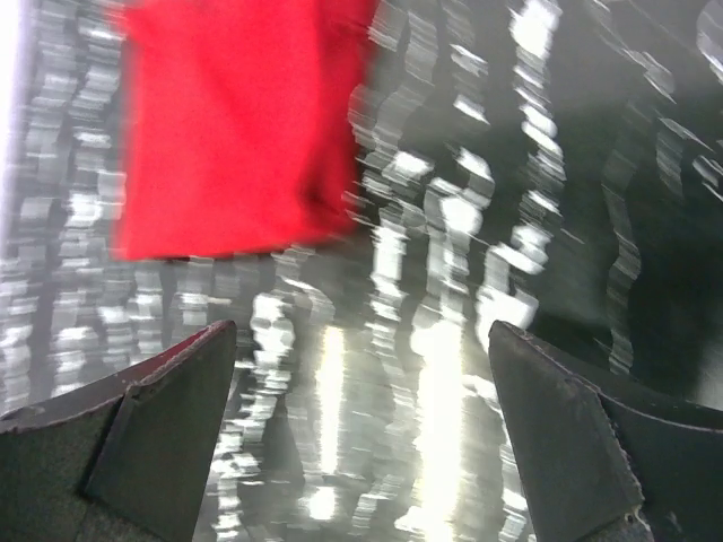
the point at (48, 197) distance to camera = 20.6 inches
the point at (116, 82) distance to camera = 18.3 inches
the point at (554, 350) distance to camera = 4.5 inches
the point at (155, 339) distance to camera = 15.4 inches
